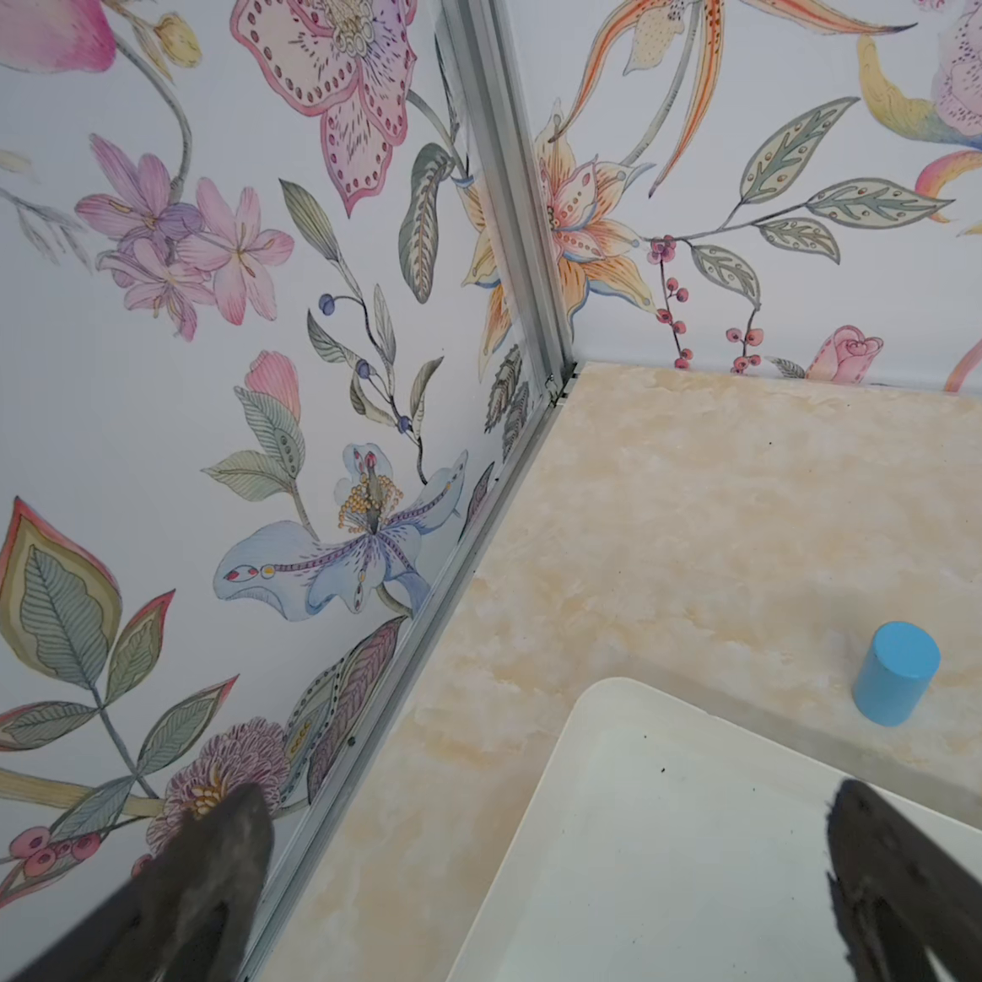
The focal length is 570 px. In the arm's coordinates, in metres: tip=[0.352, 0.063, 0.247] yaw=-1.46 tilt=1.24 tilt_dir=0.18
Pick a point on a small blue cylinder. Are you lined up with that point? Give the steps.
Small blue cylinder: pixel (901, 662)
Going straight down, the gripper lands at: (648, 977)
Gap right in the image ≈ 0.140 m
Gap up in the image ≈ 0.107 m
Image right, in the arm's axes = (cos(yaw), sin(yaw)) = (cos(-1.46), sin(-1.46)) = (0.111, -0.994)
Image up, in the arm's axes = (-sin(yaw), cos(yaw)) = (0.994, 0.111)
Move = gap right * image right + gap up * image up = 0.140 * (0.111, -0.994) + 0.107 * (0.994, 0.111) = (0.122, -0.127) m
New position = tip + move = (0.352, 0.063) + (0.122, -0.127) = (0.474, -0.064) m
Length of the move = sqrt(0.122^2 + (-0.127)^2) = 0.176 m
Lined up (within 0.02 m)? 0.176 >= 0.02, so no
